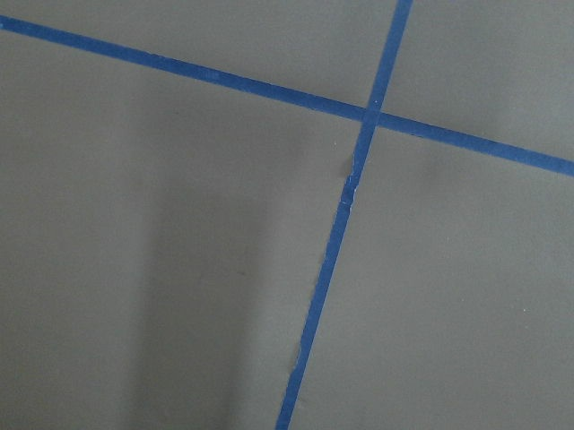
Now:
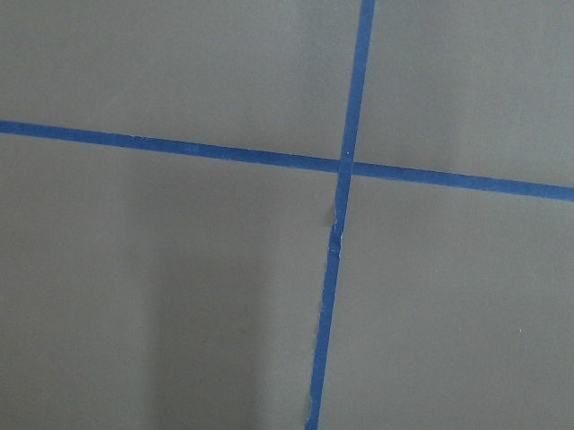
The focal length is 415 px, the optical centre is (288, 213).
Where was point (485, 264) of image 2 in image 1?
[500, 238]
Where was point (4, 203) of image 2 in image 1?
[9, 108]
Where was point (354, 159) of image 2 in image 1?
[381, 110]
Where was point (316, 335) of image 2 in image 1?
[314, 286]
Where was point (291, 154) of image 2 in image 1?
[315, 95]
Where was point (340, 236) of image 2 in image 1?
[354, 189]
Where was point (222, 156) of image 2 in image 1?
[242, 87]
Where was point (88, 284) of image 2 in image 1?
[88, 204]
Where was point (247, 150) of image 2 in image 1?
[270, 85]
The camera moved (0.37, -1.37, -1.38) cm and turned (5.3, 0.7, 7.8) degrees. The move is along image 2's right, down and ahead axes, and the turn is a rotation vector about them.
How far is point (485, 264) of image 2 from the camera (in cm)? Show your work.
In image 1: (500, 238)
Lens distortion: small
With the camera's turn undone = (500, 238) rotated by (-5.3, -0.7, -7.8) degrees = (499, 248)
Shift in y = 248 - 264 = -16 px
Pixels from centre = 248 - 213 = 35 px
Depth = (focal length × move down - pixels from centre × move ahead) / shift = (415 × (-1.37) - 35 × (-1.38)) / (-16) = (-568.55 - (-48.3)) / (-16) = -520.25 / (-16) = 32.5 cm
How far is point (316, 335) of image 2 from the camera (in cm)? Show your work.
In image 1: (314, 286)
Lens distortion: small
With the camera's turn undone = (314, 286) rotated by (-5.3, -0.7, -7.8) degrees = (322, 322)
Shift in y = 322 - 335 = -13 px
Pixels from centre = 322 - 213 = 109 px
Depth = (focal length × move down - pixels from centre × move ahead) / shift = (415 × (-1.37) - 109 × (-1.38)) / (-13) = (-568.55 - (-150.42)) / (-13) = -418.13 / (-13) = 32.2 cm
